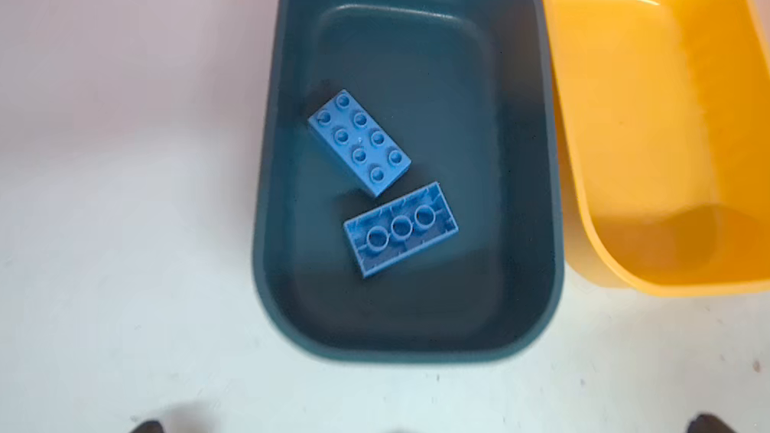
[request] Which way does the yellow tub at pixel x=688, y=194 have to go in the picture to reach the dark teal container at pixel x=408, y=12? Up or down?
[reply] Up
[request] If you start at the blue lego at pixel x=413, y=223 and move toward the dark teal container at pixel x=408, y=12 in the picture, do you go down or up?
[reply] Up
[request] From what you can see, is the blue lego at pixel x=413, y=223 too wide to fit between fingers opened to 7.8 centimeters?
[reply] No
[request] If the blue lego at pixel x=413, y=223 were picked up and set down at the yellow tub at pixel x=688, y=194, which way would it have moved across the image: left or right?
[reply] Right
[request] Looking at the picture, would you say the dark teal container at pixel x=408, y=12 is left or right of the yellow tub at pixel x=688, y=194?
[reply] Left
